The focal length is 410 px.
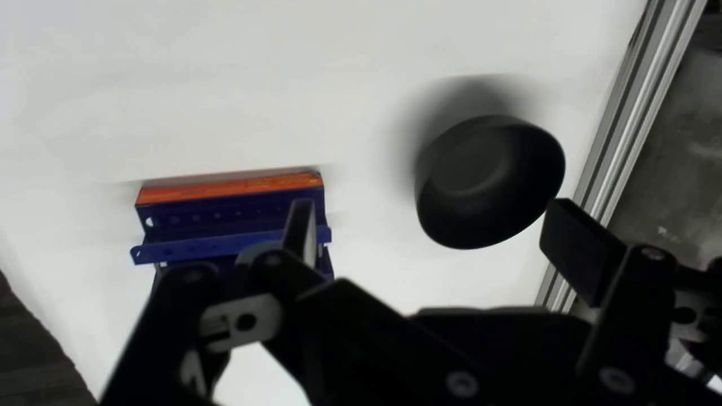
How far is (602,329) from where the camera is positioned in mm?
81

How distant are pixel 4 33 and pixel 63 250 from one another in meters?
0.21

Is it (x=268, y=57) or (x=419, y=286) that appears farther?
(x=419, y=286)

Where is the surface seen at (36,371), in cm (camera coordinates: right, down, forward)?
(-124.6, 63.6, 158.3)

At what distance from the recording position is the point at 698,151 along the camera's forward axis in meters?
0.45

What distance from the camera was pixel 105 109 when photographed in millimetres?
377

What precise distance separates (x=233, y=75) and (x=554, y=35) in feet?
1.04

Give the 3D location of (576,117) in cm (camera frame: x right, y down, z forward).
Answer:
(24.3, -10.0, 47.3)

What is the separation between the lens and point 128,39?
1.156ft

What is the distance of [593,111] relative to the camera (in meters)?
0.47

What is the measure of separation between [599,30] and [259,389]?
2.053ft

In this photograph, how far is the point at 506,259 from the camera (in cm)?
56.6

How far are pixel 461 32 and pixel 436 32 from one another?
25 millimetres

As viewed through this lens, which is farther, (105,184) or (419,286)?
(419,286)

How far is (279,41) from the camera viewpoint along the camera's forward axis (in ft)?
1.23

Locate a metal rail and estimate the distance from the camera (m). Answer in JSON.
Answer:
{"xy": [626, 113], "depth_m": 0.465}

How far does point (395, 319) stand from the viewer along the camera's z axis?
82 mm

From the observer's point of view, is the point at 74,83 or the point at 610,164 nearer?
the point at 74,83
